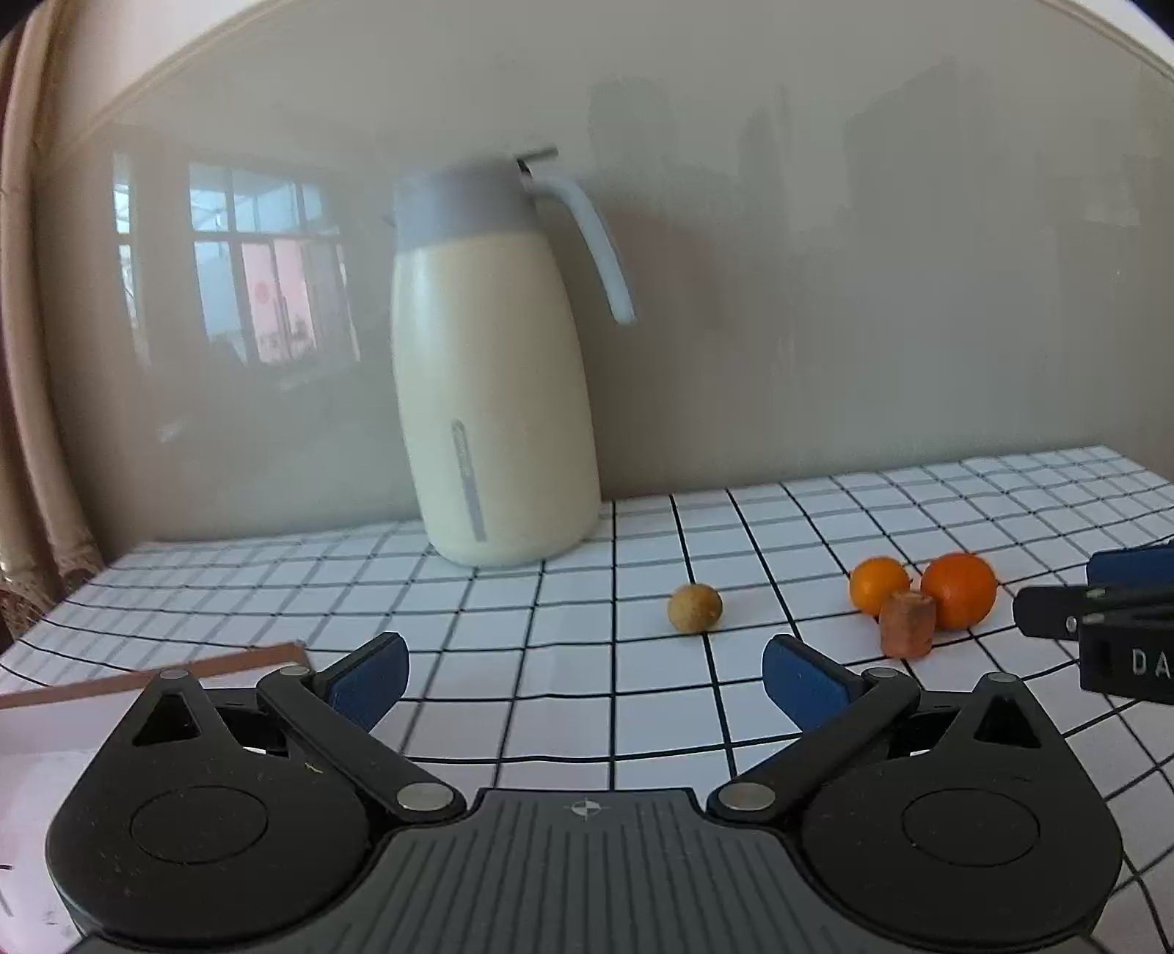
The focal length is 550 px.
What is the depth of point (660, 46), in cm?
33.0
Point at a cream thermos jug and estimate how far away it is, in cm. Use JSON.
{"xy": [494, 368], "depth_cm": 32.5}
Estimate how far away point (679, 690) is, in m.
0.24
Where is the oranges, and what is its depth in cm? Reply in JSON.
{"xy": [958, 591], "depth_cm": 22.4}
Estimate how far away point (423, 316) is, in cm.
31.8
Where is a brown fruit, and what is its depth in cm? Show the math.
Location: (694, 607)
Edges: (666, 609), (723, 609)
Size in pixels = 723 - 666 = 57 px
True size: about 2.9 cm
Distance = focal length * true size / size in pixels = 550 * 2.9 / 57 = 28.0 cm
